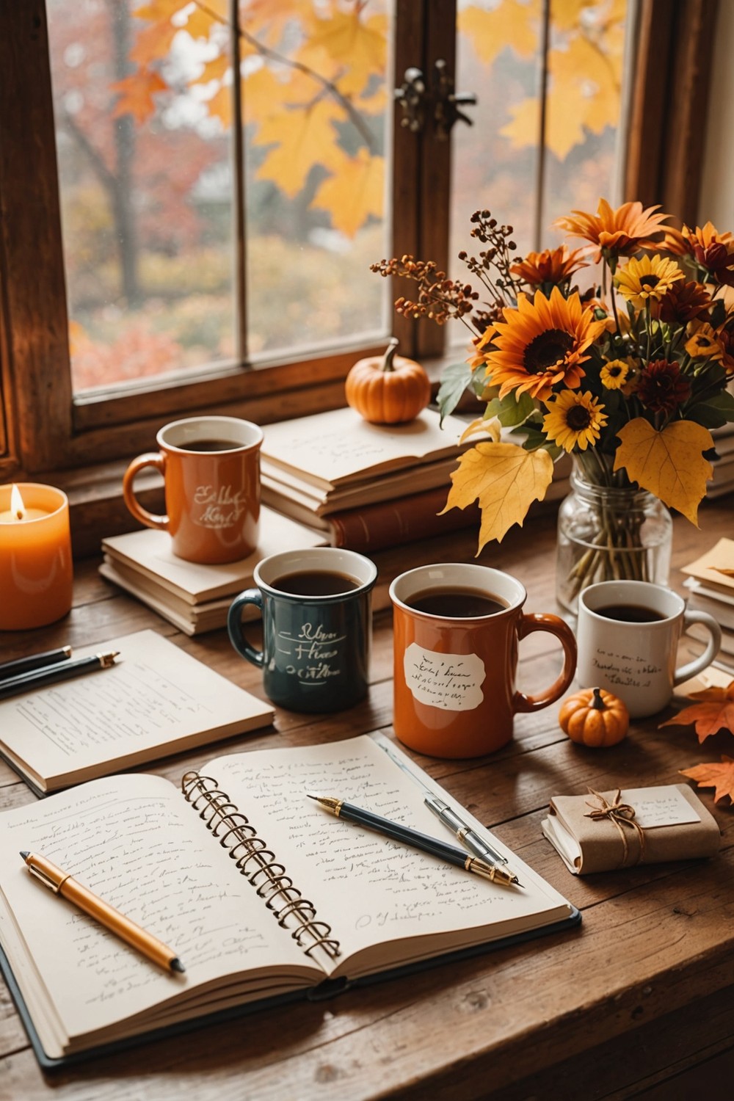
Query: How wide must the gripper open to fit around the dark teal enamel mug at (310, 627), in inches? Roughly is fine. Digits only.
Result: 4
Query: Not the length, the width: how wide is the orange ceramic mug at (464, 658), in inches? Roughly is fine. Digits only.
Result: 4
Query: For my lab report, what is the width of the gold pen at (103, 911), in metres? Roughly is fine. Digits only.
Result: 0.01
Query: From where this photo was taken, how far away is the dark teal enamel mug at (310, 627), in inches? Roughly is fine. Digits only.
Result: 44
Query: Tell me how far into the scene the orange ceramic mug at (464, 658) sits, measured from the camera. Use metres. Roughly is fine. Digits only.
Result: 1.07
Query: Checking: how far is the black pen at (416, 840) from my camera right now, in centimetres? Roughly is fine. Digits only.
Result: 100
